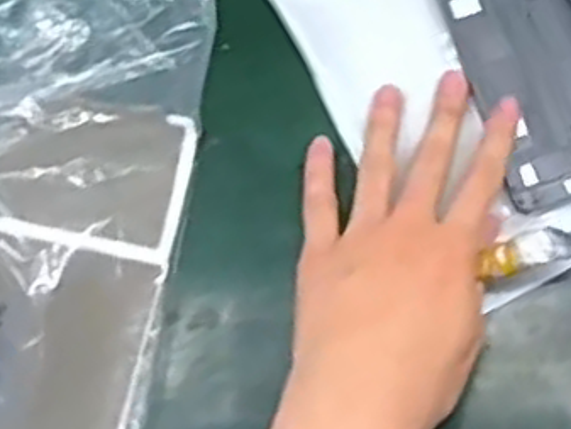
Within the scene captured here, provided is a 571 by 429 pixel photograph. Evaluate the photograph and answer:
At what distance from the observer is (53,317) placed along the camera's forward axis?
48.1cm

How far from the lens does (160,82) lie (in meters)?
0.512

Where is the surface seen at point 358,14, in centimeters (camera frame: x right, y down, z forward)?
(3.6, -9.9, 52.1)

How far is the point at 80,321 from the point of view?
48.7 cm

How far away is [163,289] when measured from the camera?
50.2 centimetres

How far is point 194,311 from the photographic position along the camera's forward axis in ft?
1.657

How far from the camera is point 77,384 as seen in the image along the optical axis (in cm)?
48.4

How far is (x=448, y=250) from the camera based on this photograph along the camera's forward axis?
1.440ft

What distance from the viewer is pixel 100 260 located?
0.494m

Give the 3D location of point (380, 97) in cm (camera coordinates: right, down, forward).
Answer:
(4.5, -5.6, 50.1)

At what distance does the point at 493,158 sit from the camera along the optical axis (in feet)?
1.530
